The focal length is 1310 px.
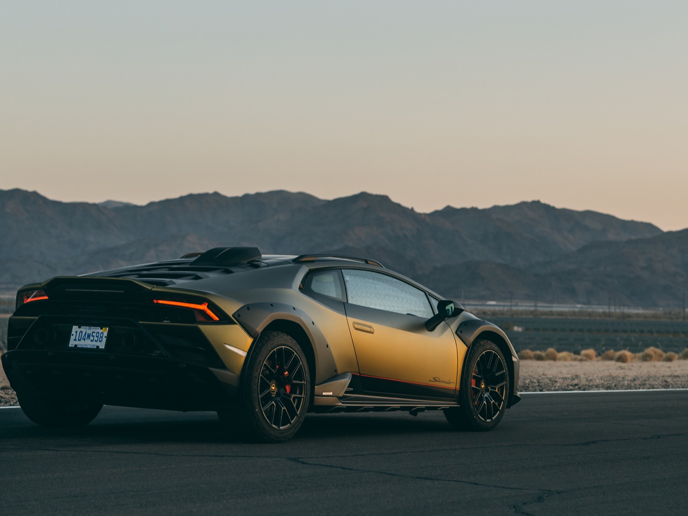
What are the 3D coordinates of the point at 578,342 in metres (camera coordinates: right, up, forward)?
(12.02, -4.33, 67.82)

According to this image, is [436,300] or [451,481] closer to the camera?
[451,481]

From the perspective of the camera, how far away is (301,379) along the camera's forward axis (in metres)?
11.3

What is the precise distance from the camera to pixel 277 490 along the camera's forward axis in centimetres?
864

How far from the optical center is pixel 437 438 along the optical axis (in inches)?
487

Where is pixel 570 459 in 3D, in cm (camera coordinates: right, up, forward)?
(184, -164, 1081)

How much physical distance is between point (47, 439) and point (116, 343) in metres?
1.12

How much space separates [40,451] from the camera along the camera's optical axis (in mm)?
10334

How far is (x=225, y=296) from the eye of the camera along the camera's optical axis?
10825 millimetres

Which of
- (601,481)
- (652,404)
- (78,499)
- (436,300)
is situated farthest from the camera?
(652,404)

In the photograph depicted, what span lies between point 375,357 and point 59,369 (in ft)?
9.36

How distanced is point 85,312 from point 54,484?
8.45 ft

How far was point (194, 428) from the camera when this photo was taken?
40.8 ft

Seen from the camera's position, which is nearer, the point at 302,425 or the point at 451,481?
the point at 451,481

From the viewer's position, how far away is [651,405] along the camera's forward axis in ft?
56.7

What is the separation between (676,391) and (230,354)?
11931 mm

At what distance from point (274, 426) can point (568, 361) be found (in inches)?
1167

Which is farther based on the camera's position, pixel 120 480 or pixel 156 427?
pixel 156 427

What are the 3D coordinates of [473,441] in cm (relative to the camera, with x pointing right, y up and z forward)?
(118, -167, 1213)

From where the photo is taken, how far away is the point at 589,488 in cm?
917

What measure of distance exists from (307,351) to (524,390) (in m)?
10.9

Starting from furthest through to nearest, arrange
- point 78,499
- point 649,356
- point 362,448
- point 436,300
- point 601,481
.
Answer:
point 649,356, point 436,300, point 362,448, point 601,481, point 78,499

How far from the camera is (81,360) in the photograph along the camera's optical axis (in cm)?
1084
